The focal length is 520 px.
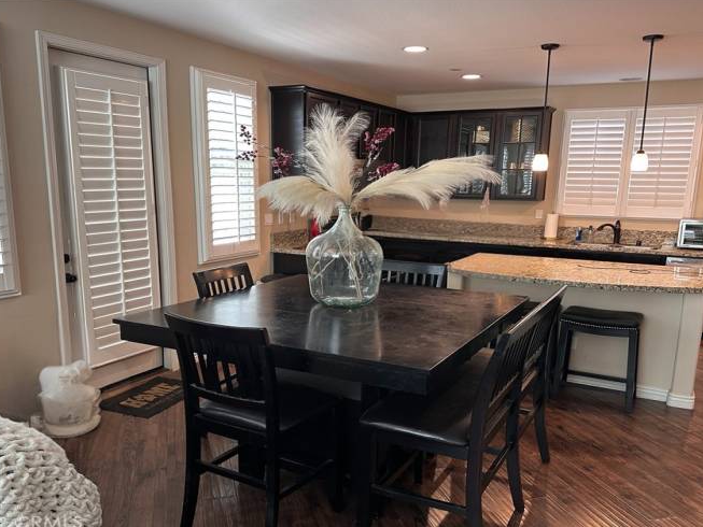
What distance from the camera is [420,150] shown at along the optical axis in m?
6.15

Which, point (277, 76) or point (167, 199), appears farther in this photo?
point (277, 76)

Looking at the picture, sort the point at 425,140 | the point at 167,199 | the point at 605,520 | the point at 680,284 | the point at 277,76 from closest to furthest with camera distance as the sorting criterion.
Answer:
the point at 605,520 < the point at 680,284 < the point at 167,199 < the point at 277,76 < the point at 425,140

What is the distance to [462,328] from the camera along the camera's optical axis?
6.79ft

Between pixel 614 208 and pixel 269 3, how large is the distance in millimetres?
4211

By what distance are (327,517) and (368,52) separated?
3.38 metres

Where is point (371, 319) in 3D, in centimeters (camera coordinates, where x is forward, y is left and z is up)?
(218, -9, -24)

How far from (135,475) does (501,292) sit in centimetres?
262

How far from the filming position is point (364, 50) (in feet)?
13.3

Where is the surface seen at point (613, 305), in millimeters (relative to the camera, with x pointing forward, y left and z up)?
(3551, -1794, -292)

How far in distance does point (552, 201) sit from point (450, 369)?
15.0 feet

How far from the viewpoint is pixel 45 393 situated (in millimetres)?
2926

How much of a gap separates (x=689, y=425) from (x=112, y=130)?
13.3 feet

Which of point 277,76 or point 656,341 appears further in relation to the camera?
point 277,76

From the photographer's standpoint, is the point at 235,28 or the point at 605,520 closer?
the point at 605,520

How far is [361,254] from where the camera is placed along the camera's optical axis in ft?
7.54

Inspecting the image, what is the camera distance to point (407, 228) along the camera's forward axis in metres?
6.58

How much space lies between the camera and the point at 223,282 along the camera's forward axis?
3.05 m

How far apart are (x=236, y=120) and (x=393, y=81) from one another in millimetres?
1994

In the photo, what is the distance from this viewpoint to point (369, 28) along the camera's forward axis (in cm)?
345

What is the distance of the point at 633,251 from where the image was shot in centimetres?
486

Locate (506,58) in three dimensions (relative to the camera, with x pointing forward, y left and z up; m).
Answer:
(4.27, -1.28, 1.69)

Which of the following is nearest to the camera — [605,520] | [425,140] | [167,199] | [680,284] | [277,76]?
[605,520]
